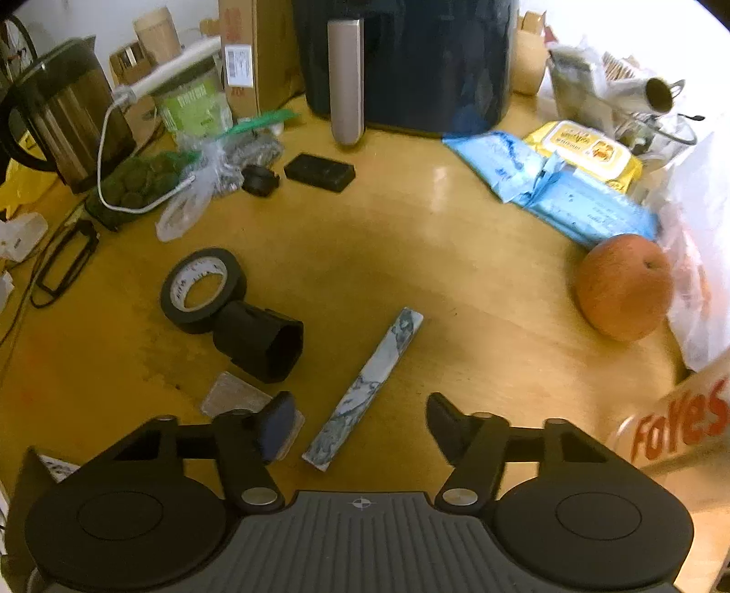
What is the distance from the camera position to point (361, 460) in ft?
0.629

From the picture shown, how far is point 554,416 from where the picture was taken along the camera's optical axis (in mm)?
192

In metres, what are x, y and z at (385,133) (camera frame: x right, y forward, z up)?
(0.029, 0.365, 0.217)

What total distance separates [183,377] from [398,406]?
15.8 centimetres

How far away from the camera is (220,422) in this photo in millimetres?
90

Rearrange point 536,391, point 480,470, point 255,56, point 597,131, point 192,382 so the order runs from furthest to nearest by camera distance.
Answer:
point 255,56 > point 597,131 > point 192,382 > point 536,391 > point 480,470

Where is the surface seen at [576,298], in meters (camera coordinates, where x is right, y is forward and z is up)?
(0.172, 0.234, 0.015)

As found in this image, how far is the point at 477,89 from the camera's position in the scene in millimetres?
288

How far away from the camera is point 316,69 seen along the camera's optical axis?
321mm

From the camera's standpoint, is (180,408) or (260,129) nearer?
(180,408)

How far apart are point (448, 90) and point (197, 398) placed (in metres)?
0.366

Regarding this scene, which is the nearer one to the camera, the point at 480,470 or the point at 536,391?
the point at 480,470

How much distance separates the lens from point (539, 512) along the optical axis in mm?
47

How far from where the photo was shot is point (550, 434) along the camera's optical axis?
81 millimetres

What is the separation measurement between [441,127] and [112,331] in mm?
398

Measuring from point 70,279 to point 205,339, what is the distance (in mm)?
247

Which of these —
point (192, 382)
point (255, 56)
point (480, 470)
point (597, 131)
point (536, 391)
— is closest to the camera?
point (480, 470)

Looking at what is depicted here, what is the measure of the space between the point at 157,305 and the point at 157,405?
93mm

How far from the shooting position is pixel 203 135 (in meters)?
0.371

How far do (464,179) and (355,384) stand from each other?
0.767 ft

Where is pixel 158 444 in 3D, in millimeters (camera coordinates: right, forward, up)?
(-53, 74, -34)

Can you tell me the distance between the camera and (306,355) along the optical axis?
23.1 centimetres

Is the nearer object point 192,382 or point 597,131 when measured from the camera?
point 192,382
